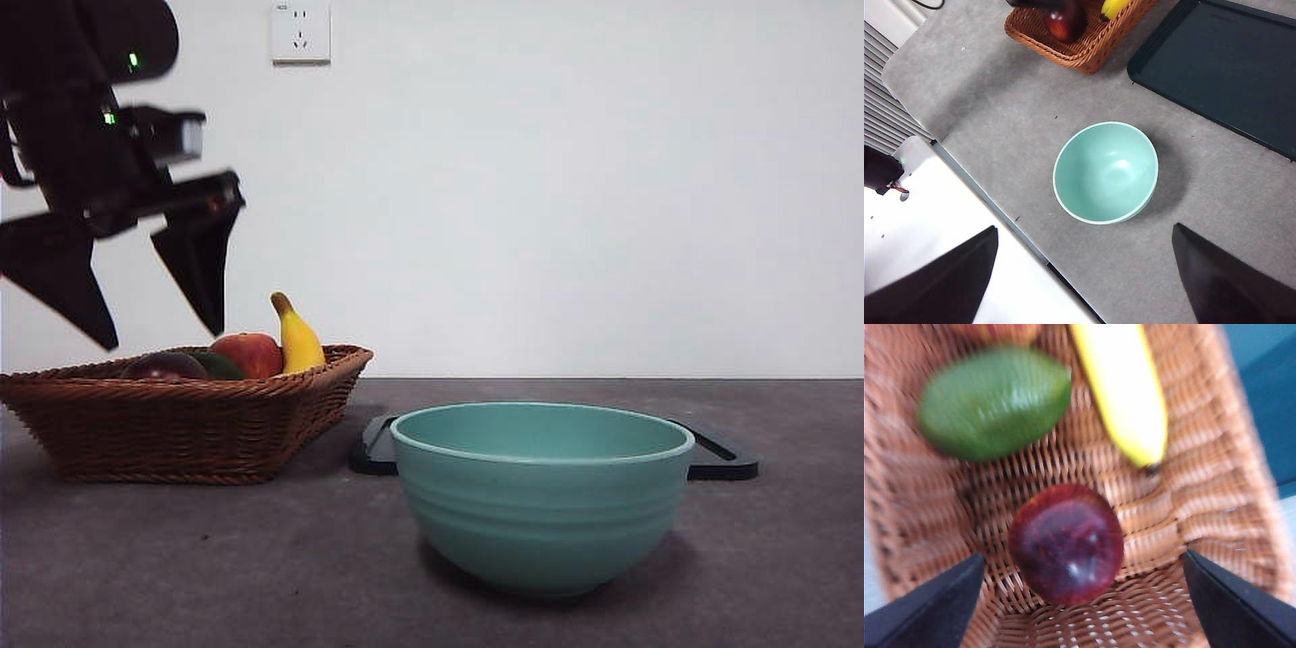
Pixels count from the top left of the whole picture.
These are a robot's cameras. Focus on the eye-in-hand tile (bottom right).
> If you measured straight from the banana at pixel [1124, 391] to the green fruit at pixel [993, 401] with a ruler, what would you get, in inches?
approximately 2.9 in
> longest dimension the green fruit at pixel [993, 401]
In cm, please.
approximately 8.8 cm
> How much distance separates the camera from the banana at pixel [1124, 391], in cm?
approximately 18.0 cm
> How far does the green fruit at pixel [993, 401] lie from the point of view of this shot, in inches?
approximately 6.1 in
